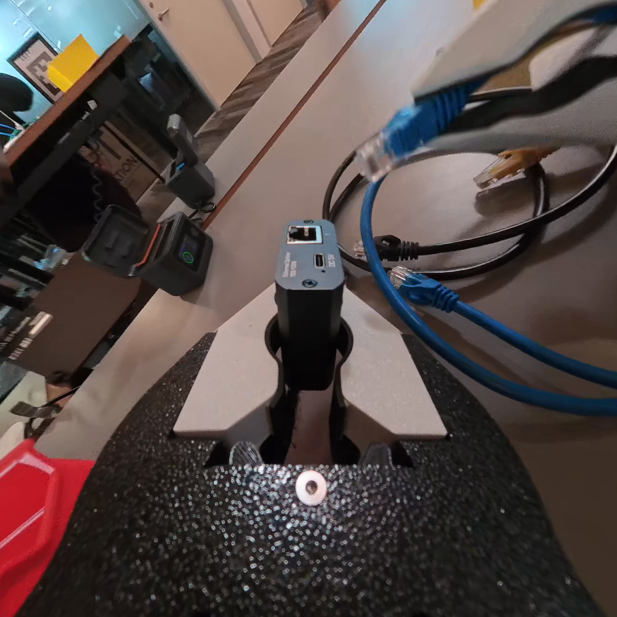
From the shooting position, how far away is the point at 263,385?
75 millimetres

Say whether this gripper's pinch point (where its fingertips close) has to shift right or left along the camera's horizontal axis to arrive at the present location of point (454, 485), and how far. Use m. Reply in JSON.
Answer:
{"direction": "right", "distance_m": 0.030}

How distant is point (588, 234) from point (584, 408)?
9.2 centimetres

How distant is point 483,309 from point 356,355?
3.58 inches

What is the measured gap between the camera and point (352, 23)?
44.8 centimetres

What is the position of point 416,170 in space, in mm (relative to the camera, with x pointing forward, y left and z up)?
(206, -86, 110)

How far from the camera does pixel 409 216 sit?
18.7 centimetres

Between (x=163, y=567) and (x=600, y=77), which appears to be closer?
(x=163, y=567)

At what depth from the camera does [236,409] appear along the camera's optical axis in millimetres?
68

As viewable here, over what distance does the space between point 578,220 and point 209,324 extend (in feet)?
0.857

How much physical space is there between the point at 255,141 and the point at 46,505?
1.503 ft

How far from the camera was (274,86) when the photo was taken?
494 millimetres

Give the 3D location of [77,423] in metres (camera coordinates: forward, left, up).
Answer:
(0.266, 0.238, -0.118)

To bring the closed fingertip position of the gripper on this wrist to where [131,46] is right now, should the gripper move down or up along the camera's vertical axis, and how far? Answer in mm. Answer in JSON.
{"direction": "up", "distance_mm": 2724}

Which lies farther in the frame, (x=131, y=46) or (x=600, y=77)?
(x=131, y=46)

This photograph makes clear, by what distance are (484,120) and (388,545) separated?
122 mm

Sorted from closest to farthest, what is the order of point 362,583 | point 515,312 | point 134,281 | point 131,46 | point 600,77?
point 362,583 → point 600,77 → point 515,312 → point 134,281 → point 131,46

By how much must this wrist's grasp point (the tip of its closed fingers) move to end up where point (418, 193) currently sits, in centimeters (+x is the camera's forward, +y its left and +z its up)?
(4.1, -8.2, 7.0)

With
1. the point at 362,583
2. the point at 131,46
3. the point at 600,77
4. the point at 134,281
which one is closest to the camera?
the point at 362,583

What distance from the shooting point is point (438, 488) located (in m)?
0.050

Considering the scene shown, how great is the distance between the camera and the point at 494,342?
0.411 ft

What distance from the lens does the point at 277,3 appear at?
3495 millimetres

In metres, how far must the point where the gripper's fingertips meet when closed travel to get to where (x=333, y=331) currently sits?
0.071

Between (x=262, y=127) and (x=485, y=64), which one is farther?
(x=262, y=127)

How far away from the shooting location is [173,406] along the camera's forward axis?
6.9 centimetres

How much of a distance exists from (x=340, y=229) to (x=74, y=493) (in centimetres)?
21.1

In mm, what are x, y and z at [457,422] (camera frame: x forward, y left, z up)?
(66, -38, -29)
